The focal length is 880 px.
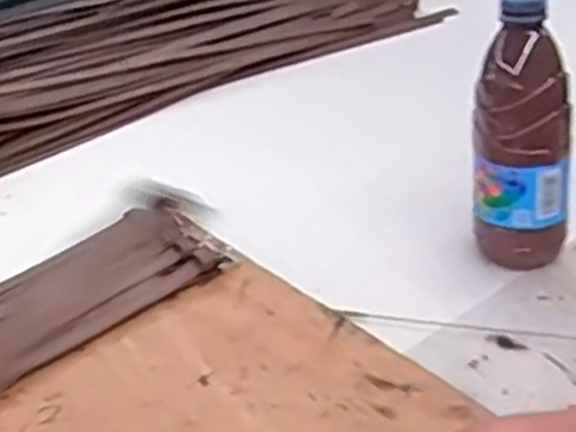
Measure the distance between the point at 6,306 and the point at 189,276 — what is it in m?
0.12

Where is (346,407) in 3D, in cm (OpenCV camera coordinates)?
(3.3, 10.8, 49.7)

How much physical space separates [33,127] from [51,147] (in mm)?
36

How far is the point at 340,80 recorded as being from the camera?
914mm

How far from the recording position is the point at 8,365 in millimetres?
556

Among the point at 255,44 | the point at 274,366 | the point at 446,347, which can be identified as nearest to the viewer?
the point at 274,366

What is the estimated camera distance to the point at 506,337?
1.938 feet

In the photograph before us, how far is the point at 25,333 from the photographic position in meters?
0.58

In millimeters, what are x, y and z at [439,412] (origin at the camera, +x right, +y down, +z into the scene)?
(84, 108, 487)

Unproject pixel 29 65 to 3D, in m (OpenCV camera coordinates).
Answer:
(-0.297, -0.173, 1.009)

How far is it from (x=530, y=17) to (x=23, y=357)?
399 mm

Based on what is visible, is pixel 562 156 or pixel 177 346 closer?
pixel 177 346

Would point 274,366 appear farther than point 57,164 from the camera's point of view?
No

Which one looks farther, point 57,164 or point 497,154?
point 57,164

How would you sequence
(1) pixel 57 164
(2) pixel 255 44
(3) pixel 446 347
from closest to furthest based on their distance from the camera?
(3) pixel 446 347 → (1) pixel 57 164 → (2) pixel 255 44

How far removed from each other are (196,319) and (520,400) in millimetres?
213

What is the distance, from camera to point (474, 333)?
0.59 meters

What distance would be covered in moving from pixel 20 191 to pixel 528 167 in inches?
18.96

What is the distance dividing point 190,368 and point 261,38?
615 mm

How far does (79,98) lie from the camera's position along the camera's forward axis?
3.215ft

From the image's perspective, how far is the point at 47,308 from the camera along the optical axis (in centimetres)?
59.4

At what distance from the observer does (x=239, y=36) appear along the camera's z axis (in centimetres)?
107.5

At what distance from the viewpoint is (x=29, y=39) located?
3.428 feet
